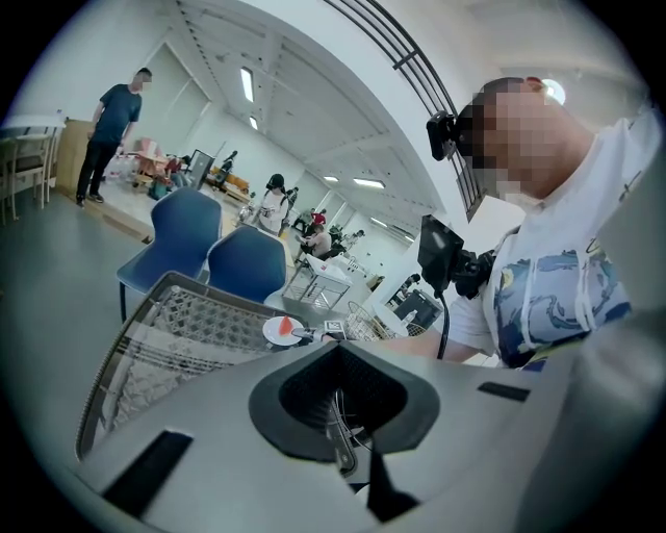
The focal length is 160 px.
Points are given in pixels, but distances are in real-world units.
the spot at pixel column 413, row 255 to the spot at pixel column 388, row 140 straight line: 184 centimeters
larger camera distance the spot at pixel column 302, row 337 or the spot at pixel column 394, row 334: the spot at pixel column 394, row 334
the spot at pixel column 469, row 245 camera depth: 251 centimeters
